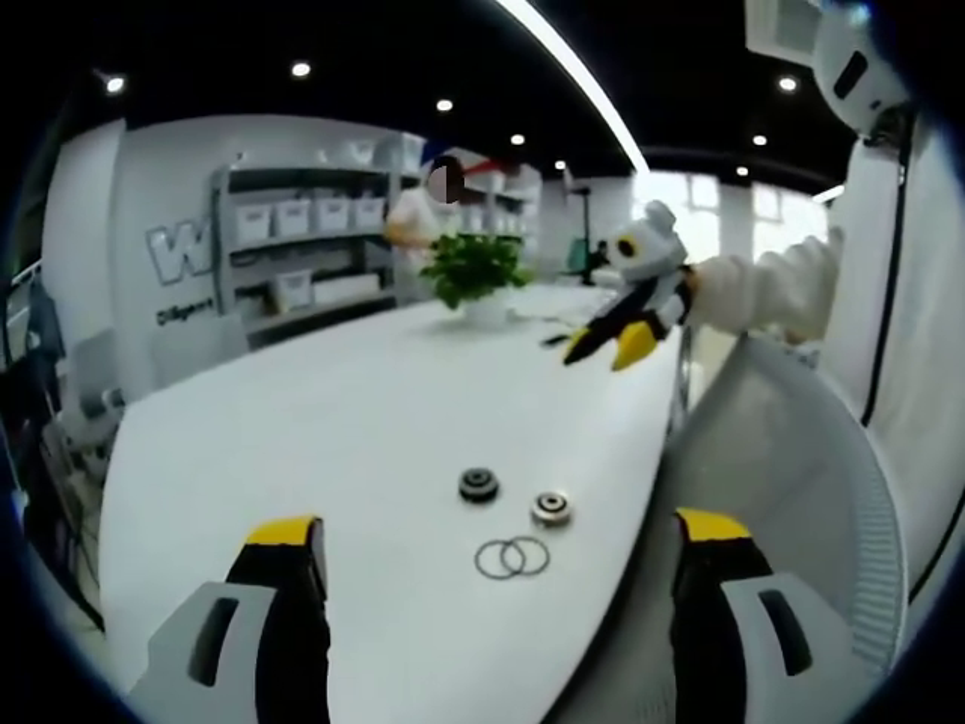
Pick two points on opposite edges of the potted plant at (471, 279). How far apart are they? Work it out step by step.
Real span ≈ 26.0 cm
Endpoints: (454, 308), (497, 238)
Span in the image = √((497 − 454)² + (308 − 238)²) = 82 px
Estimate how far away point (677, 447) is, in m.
0.378
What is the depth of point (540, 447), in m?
0.416
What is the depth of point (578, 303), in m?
1.408
